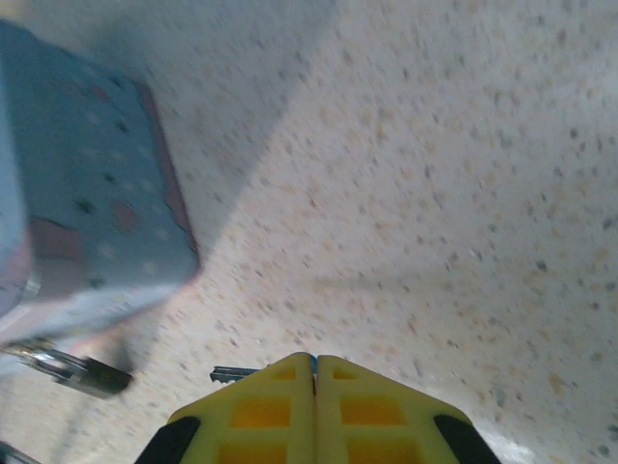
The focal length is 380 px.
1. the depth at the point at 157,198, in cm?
18.3 centimeters or so.
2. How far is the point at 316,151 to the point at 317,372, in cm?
The distance is about 10.0 centimeters.
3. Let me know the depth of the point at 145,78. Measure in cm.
Its depth is about 21.8 centimeters.
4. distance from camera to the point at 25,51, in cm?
Around 15.6 centimeters.
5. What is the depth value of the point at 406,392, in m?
0.071 meters, roughly.
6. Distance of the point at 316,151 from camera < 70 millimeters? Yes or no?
no
